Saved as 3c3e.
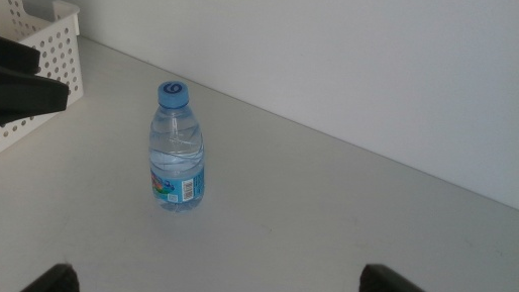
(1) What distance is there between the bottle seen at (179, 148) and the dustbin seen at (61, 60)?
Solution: 29.5 cm.
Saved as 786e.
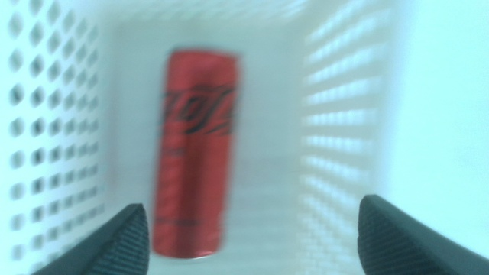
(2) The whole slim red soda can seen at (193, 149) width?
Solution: 4.4 cm.
